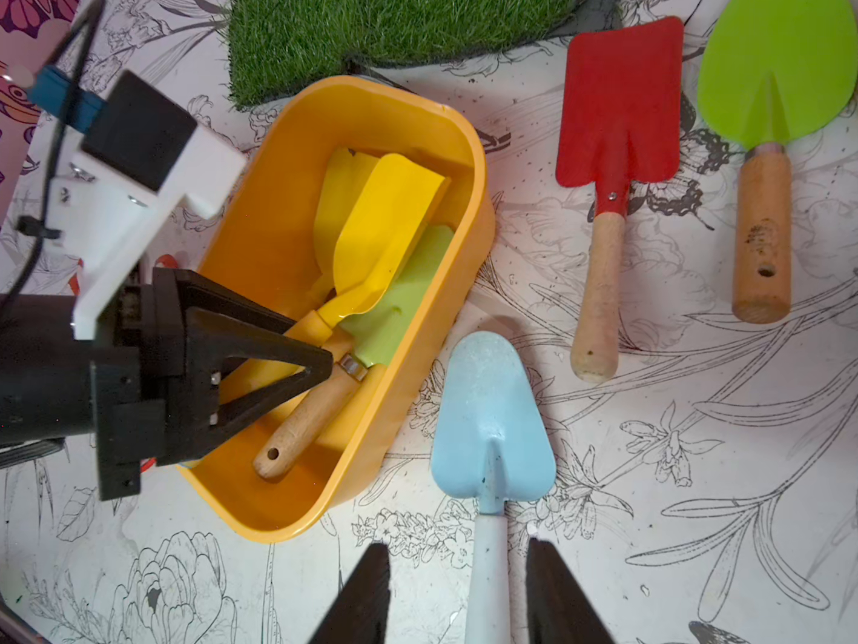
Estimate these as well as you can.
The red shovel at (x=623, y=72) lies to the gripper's right.
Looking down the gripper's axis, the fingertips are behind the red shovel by 22 centimetres.
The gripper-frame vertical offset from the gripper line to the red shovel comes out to 11 centimetres up.
